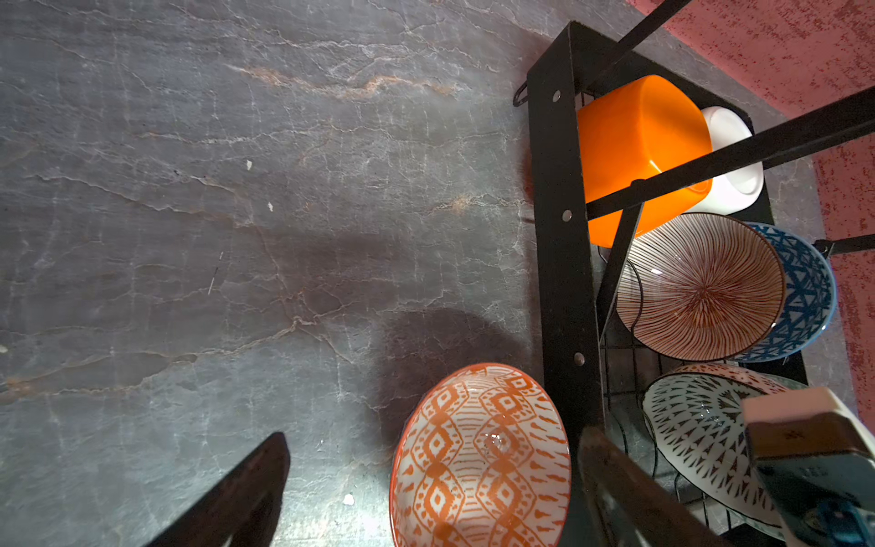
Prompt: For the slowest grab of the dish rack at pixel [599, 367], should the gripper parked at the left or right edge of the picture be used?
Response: left

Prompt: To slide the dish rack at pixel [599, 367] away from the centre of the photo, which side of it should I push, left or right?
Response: left

